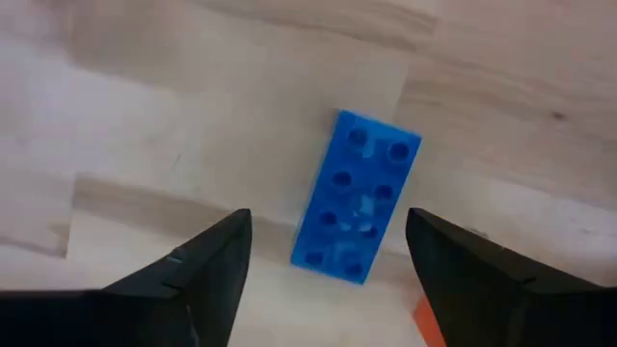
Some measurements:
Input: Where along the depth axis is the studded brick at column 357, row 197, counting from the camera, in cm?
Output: Around 11.7 cm.
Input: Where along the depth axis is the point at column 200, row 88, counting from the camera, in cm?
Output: Around 13.1 cm.
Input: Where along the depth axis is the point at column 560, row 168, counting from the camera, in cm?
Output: Around 13.6 cm.
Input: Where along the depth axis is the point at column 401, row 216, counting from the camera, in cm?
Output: Around 14.1 cm.
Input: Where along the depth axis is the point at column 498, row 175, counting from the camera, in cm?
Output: Around 13.7 cm.
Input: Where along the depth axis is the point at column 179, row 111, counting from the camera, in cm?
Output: Around 13.3 cm.
